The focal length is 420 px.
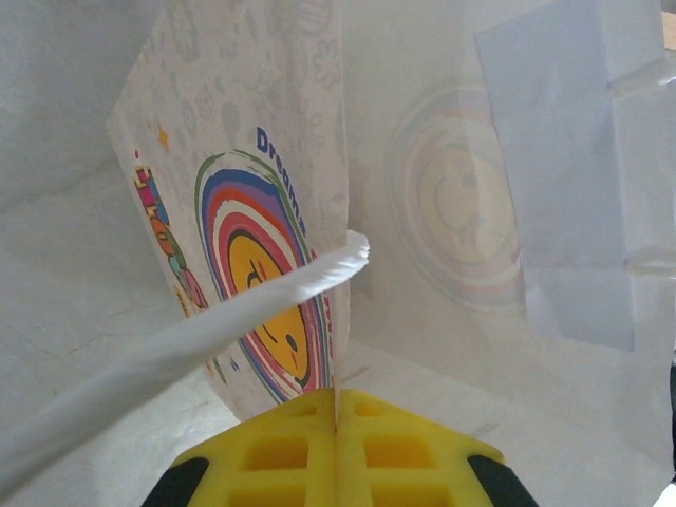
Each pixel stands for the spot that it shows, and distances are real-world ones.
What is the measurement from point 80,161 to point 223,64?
11.67 inches

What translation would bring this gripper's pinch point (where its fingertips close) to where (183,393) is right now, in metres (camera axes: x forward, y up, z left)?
(0.256, -0.082, 0.126)

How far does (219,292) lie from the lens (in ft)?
0.407

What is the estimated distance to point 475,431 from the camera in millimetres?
139

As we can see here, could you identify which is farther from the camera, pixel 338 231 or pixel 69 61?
pixel 69 61

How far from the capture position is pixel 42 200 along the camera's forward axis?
0.315 metres

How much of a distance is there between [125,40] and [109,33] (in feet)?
0.040

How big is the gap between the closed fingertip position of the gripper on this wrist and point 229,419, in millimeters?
302

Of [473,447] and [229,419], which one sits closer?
[473,447]

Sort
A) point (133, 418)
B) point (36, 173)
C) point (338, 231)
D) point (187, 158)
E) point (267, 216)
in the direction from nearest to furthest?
point (338, 231) < point (267, 216) < point (187, 158) < point (36, 173) < point (133, 418)

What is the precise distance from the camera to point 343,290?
6.0 cm

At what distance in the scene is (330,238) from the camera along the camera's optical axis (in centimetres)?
6.6

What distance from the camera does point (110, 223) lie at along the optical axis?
0.329m

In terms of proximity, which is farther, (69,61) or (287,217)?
(69,61)

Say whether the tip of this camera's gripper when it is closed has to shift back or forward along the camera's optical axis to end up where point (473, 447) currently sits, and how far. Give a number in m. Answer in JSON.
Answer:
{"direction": "back", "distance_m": 0.028}

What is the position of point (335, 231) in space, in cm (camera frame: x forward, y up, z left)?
(6.5, 0.4, -0.1)

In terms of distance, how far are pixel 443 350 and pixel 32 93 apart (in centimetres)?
34.7

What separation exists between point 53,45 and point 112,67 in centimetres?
4.2

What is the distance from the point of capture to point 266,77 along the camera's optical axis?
0.070 metres

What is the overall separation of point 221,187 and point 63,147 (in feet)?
0.954

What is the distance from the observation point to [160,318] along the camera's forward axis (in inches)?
13.46

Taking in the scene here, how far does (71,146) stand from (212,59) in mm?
295

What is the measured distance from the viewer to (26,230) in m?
0.312

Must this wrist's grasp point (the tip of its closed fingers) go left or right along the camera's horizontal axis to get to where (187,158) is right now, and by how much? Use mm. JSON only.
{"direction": "left", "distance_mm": 40}

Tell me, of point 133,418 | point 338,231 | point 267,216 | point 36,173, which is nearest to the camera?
point 338,231

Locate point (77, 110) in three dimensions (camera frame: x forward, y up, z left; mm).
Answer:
(319, 112, 198)

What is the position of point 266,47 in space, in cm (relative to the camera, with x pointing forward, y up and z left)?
(6.7, 3.4, 1.1)
